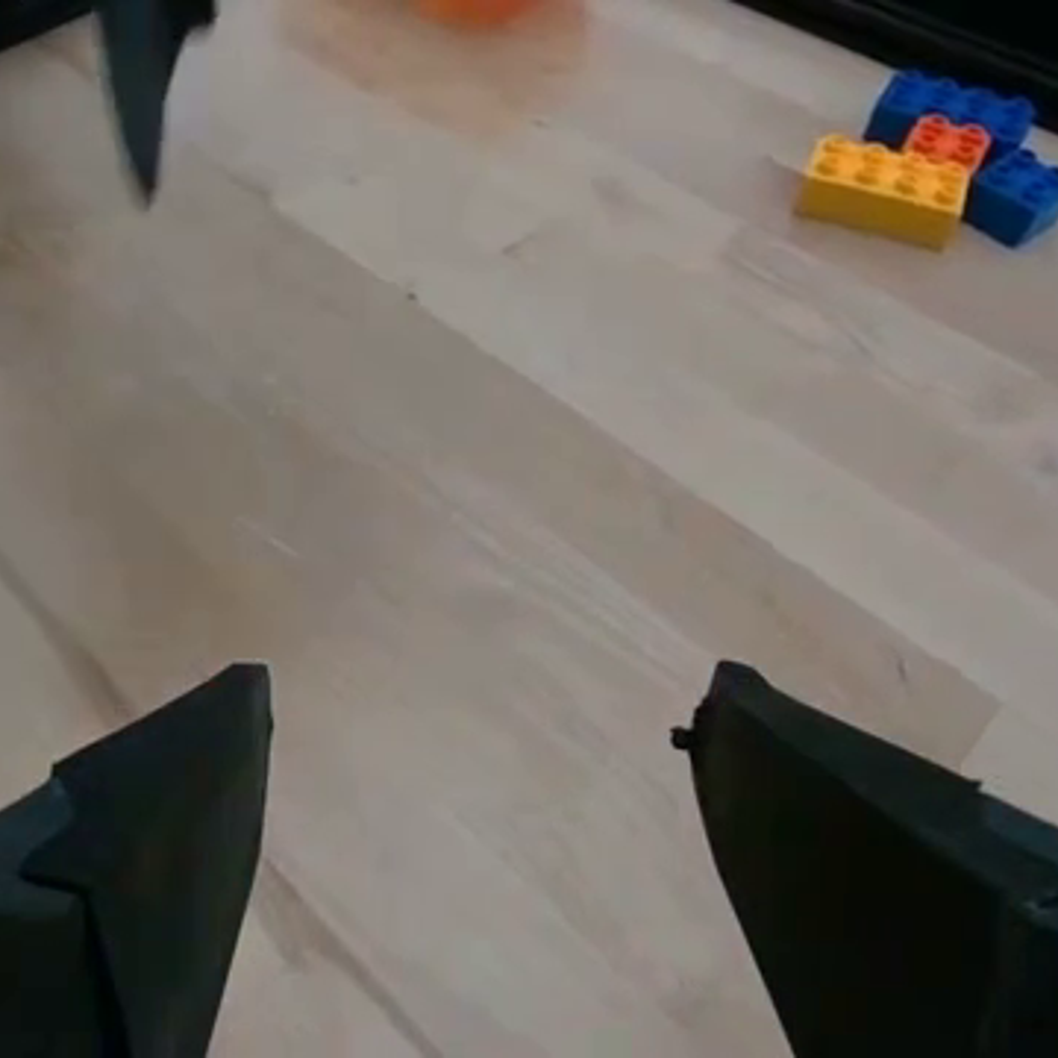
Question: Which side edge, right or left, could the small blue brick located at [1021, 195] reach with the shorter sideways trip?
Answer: right

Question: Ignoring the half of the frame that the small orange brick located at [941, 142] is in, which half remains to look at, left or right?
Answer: left

